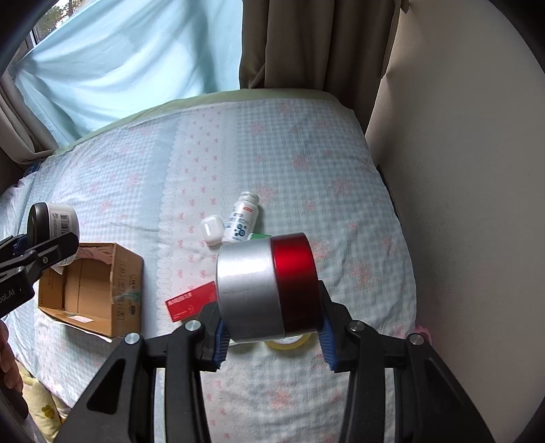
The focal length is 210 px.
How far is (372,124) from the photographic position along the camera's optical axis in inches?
25.71

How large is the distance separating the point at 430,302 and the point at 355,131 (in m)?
0.523

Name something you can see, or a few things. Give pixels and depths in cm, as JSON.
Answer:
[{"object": "white earbud case", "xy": [211, 230], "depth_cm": 38.4}, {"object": "vitamin bottle", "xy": [243, 222], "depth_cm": 36.1}, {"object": "red carton", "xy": [191, 302], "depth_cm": 31.8}, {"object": "open cardboard box", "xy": [102, 290], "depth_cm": 34.7}, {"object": "silver-and-red tin", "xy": [267, 288], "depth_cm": 8.3}]

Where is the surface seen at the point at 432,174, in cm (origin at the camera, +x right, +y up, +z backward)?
(41.3, 15.1, -40.6)

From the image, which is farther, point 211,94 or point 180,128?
point 211,94

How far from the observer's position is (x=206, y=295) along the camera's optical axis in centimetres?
32.3

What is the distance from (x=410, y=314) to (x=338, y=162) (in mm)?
374

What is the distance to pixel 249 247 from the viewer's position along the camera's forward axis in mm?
94

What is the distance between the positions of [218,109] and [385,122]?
551 millimetres

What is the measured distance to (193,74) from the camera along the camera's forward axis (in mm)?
651

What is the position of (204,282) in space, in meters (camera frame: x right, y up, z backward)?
(-0.127, -0.091, -0.366)

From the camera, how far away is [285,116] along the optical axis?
507 millimetres

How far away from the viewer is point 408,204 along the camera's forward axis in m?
0.531

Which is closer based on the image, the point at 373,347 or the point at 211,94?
the point at 373,347

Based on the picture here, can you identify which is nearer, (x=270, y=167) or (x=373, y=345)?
(x=373, y=345)

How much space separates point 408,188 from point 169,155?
0.683 metres

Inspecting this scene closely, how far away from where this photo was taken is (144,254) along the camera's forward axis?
0.385m

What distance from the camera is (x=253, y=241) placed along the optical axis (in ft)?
0.321
